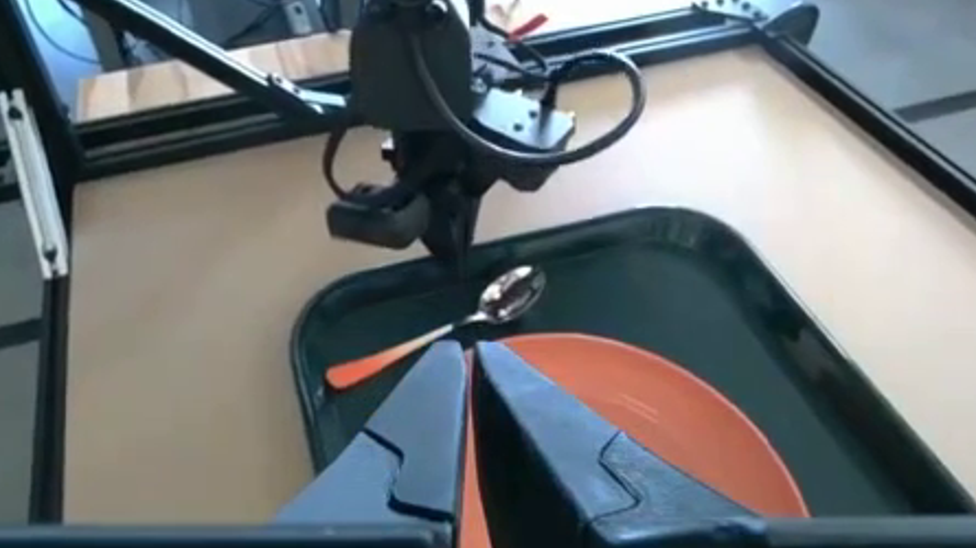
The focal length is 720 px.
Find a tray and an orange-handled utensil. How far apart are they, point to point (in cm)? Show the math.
Tray: at (663, 283), depth ≈ 58.9 cm
Orange-handled utensil: at (512, 294), depth ≈ 55.1 cm
Gap across the image ≈ 13.1 cm
Depth gap = 58.9 − 55.1 = 3.8 cm
Straight-line distance = √(gap across the image² + depth gap²) = √(13.1² + 3.8²) = 13.6 cm
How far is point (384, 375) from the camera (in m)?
0.519
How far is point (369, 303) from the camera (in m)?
0.568
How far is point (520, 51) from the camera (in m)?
0.812
